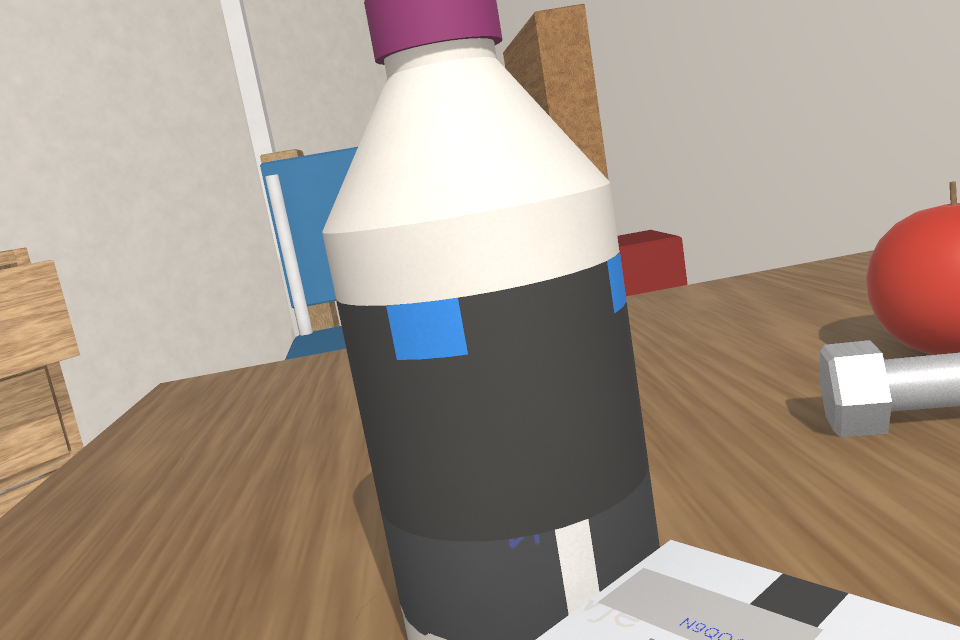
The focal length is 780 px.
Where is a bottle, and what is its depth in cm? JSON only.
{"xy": [486, 338], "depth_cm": 15.9}
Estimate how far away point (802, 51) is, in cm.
285.3
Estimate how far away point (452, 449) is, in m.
0.165
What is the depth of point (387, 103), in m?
0.172
